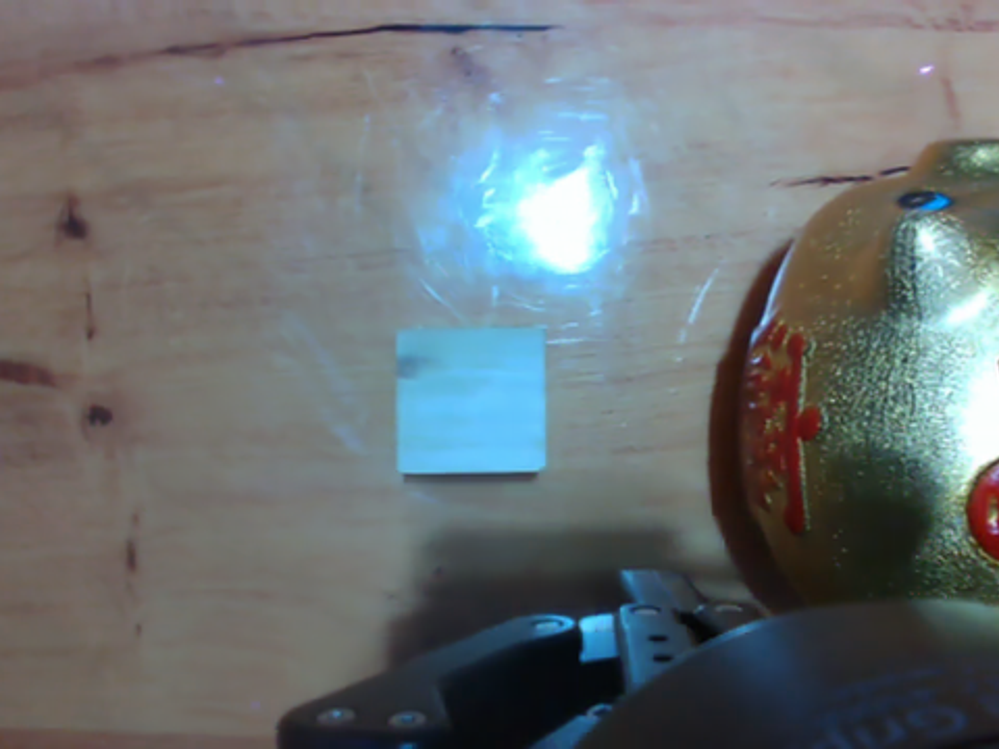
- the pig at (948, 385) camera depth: 0.245 m.
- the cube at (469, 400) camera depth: 0.313 m.
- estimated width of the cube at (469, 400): 0.050 m.
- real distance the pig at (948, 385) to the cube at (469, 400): 0.143 m.
